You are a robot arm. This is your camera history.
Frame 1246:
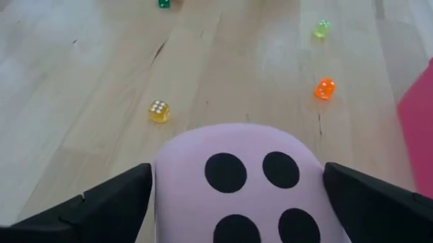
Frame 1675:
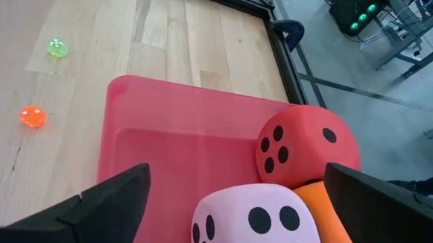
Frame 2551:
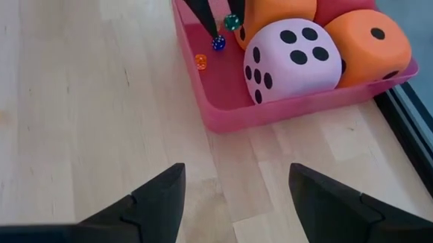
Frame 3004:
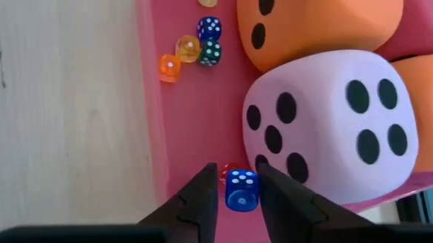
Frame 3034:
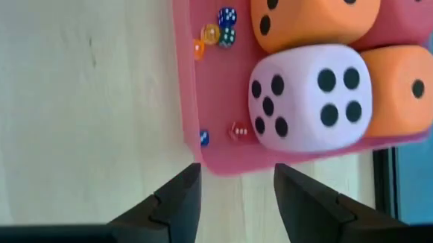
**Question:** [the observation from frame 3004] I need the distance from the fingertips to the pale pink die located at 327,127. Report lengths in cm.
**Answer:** 5 cm

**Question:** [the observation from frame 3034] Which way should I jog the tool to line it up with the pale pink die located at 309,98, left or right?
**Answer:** right

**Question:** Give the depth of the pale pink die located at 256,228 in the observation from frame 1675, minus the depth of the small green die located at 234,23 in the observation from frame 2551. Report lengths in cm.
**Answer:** -12 cm

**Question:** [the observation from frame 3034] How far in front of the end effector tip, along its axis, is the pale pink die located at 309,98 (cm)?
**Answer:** 8 cm

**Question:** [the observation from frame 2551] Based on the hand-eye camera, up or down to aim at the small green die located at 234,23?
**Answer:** up

